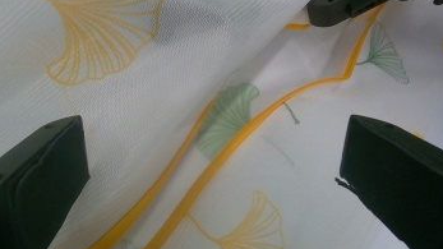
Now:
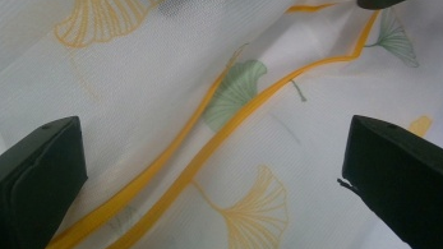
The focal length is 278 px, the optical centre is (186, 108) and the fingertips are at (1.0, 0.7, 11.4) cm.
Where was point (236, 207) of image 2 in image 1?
[232, 235]
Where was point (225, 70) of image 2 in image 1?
[217, 95]
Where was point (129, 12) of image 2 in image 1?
[121, 51]
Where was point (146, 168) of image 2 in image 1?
[141, 200]
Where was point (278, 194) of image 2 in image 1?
[274, 219]
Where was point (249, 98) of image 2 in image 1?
[243, 123]
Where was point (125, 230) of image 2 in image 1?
out of view
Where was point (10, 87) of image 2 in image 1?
[5, 125]
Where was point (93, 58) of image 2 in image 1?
[87, 94]
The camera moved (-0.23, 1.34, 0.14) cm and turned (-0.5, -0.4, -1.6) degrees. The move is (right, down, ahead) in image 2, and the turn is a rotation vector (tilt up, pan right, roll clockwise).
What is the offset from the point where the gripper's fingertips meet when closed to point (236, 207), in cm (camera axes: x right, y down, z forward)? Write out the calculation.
Match in image 1: (232, 235)
Lens distortion: small
Without the rotation = (232, 235) rotated by (0.5, 0.4, 1.6) degrees = (230, 233)
Shift in y = 233 − 207 = 26 px
Pixels from centre = 233 − 108 = 125 px
Depth = (focal length × move down − pixels from centre × move ahead) ÷ shift = (278 × 1.34 − 125 × 0.14) ÷ 26 = (372.52 − 17.5) ÷ 26 = 355.02 ÷ 26 = 13.7 cm
Right of the camera = (x − centre x) × depth ÷ focal length = (236 − 186) × 13.7 ÷ 278 = 2.5 cm
Down from the camera = (y − centre y) × depth ÷ focal length = (207 − 108) × 13.7 ÷ 278 = 4.9 cm
Offset = (right, down, depth) − fingertips = (2.5, 4.9, 13.7) − (1.0, 0.7, 11.4) = (1.5, 4.2, 2.3) cm
Between the fingers? no
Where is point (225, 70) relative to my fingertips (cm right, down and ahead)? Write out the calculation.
Match in image 1: (217, 95)
Lens distortion: small
Without the rotation = (217, 95) rotated by (0.5, 0.4, 1.6) degrees = (219, 93)
Shift in y = 93 − 70 = 23 px
Pixels from centre = 93 − 108 = -15 px
Depth = (focal length × move down − pixels from centre × move ahead) ÷ shift = (278 × 1.34 − (-15) × 0.14) ÷ 23 = (372.52 − (-2.1)) ÷ 23 = 374.62 ÷ 23 = 16.3 cm
Right of the camera = (x − centre x) × depth ÷ focal length = (225 − 186) × 16.3 ÷ 278 = 2.3 cm
Down from the camera = (y − centre y) × depth ÷ focal length = (70 − 108) × 16.3 ÷ 278 = -2.2 cm
Offset = (right, down, depth) − fingertips = (2.3, -2.2, 16.3) − (1.0, 0.7, 11.4) = (1.3, -2.9, 4.9) cm
Between the fingers? no
